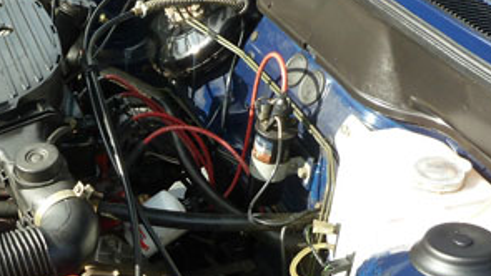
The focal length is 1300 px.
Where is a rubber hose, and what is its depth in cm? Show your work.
Location: (192, 220)
Opposite edges: (99, 210), (300, 221)
Apparent size = √((300 − 99)² + (221 − 210)²) = 201 px
Actual size ≈ 24.0 cm
Depth = focal length × actual size ÷ apparent size = 1300 × 24.0 ÷ 201 = 155.2 cm
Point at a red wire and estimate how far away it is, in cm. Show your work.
Location: (255, 95)
Opposite edges: (242, 163), (277, 54)
Apparent size = √((277 − 242)² + (163 − 54)²) = 114 px
Actual size ≈ 14.6 cm
Depth = focal length × actual size ÷ apparent size = 1300 × 14.6 ÷ 114 = 166.5 cm
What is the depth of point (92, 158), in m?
1.650
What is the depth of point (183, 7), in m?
1.712
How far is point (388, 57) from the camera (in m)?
1.503
